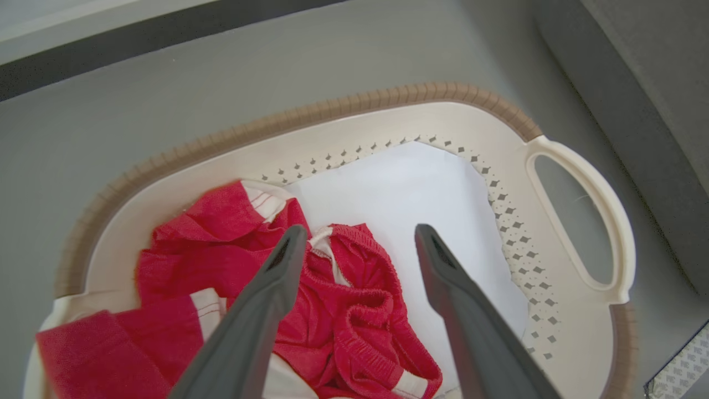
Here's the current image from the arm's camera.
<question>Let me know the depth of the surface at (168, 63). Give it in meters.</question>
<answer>0.331 m.</answer>
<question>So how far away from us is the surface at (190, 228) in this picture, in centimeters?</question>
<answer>18.2 cm.</answer>
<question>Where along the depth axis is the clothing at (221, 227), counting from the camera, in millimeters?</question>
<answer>191 mm.</answer>
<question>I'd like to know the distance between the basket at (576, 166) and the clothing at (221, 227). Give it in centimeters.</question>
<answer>23.4 cm.</answer>
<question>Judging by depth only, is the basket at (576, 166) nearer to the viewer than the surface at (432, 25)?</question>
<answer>Yes.</answer>
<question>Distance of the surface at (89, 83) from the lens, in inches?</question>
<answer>12.3 in.</answer>
